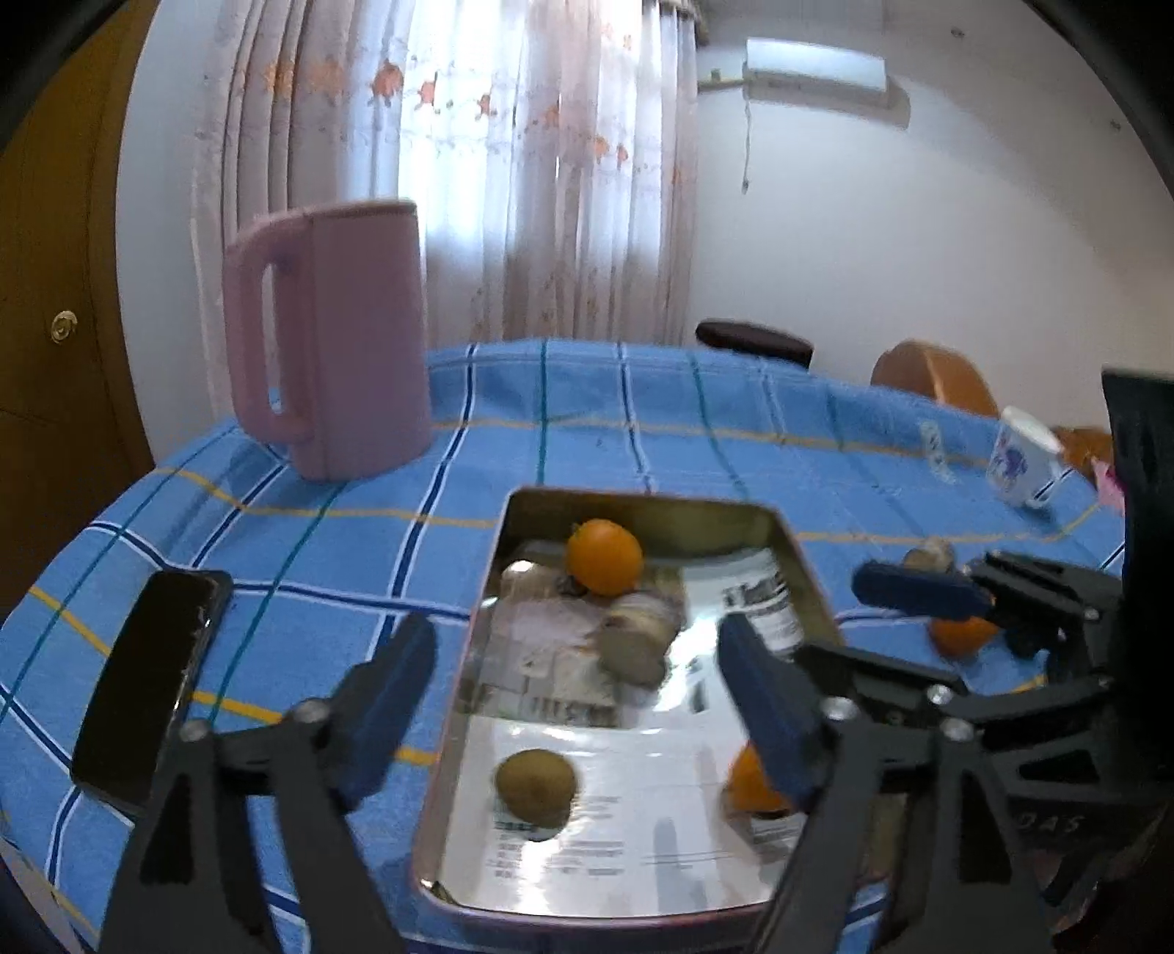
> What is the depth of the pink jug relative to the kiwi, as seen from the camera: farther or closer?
Farther.
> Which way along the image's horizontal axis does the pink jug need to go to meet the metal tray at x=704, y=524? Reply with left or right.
Right.
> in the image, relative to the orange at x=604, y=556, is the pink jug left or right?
Left.
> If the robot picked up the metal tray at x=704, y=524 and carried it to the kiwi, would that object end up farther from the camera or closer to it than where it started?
Closer.
